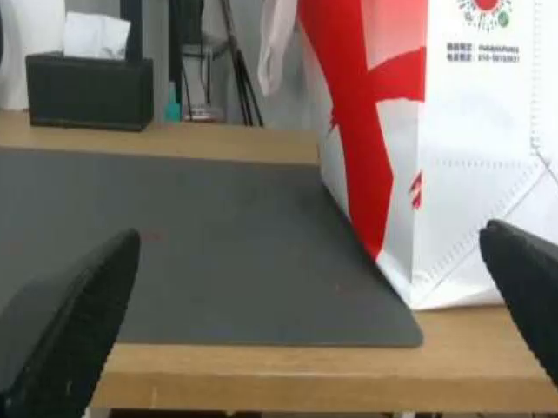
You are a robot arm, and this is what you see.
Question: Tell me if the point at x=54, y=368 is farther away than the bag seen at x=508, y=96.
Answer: No.

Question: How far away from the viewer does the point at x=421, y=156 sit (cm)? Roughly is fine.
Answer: I'd say 32 cm.

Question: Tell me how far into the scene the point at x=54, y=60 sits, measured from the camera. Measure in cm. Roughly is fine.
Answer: I'd estimate 74 cm.

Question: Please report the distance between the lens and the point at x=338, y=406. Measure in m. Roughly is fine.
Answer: Close to 0.28 m.

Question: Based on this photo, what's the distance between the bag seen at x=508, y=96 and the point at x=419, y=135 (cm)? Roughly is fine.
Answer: ~7 cm

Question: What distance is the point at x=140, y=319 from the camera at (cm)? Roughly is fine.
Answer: 30 cm, roughly.

